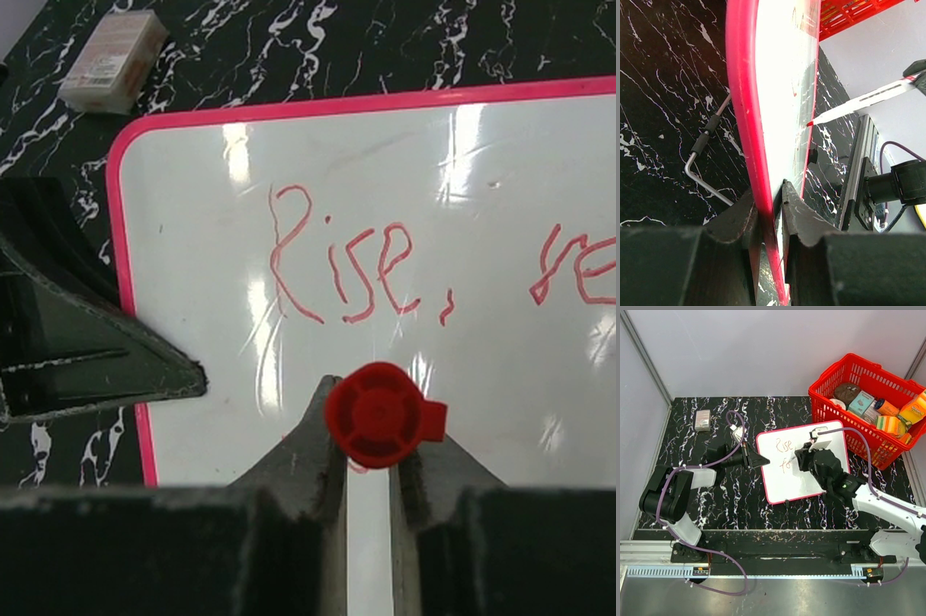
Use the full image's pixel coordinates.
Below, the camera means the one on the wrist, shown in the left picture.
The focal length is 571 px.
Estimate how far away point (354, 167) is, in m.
0.223
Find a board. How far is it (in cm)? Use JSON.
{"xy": [609, 448], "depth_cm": 22.0}
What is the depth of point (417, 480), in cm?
8.2
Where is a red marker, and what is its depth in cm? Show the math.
Pixel: (376, 414)
Edges: (334, 438), (421, 394)
Size in pixels = √((421 - 334)² + (438 - 394)²) = 97 px
Real size ≈ 1.6 cm
Distance = focal length × real size / size in pixels = 571 × 1.6 / 97 = 9.4 cm
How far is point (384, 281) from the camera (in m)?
0.228
